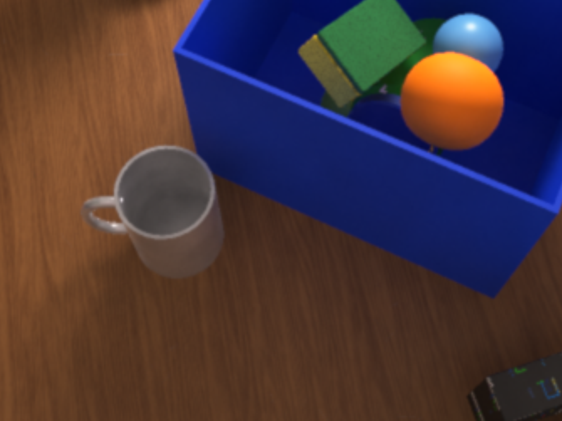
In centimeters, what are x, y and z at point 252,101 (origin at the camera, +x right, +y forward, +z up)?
(-2.2, 69.5, 8.3)

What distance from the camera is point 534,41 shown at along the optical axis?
801 mm

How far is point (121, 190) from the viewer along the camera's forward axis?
2.534 ft

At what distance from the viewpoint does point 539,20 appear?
0.773 metres

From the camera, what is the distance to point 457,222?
72.1 cm

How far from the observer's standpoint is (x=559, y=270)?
2.772ft

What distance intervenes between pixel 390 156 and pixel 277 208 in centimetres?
21.8

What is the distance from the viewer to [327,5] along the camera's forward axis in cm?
90.2

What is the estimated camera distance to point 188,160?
2.569 ft

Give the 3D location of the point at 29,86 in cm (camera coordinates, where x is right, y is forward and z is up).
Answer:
(-25.2, 91.8, 12.4)

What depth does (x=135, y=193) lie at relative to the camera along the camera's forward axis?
81.3cm

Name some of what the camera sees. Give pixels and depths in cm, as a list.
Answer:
- ball (470, 39): 72.1 cm
- sponge (361, 47): 70.8 cm
